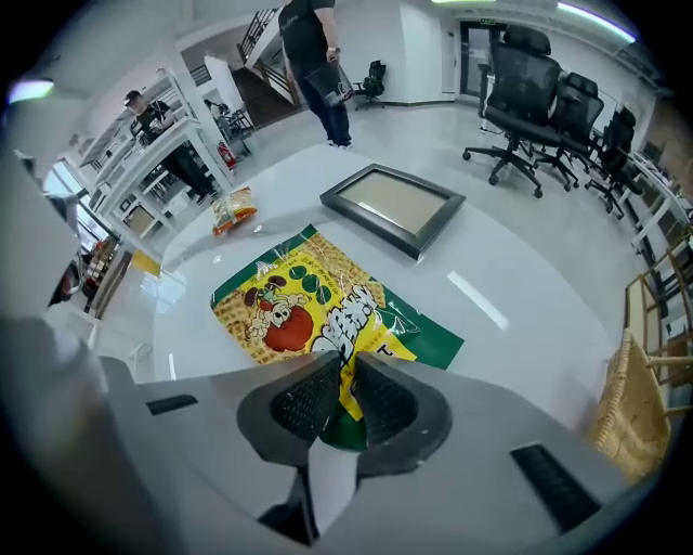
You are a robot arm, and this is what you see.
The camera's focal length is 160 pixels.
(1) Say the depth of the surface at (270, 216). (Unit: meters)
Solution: 0.234 meters, roughly.
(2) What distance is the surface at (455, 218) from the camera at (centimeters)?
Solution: Around 16.6 centimeters.
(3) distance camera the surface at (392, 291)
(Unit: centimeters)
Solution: Somewhere near 13.9 centimeters.
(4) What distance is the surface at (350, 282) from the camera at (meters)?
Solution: Looks like 0.141 meters.
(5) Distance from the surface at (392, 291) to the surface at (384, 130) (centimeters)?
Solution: 232.5 centimeters or so.
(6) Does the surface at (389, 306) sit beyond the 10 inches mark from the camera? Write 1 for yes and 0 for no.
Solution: 0
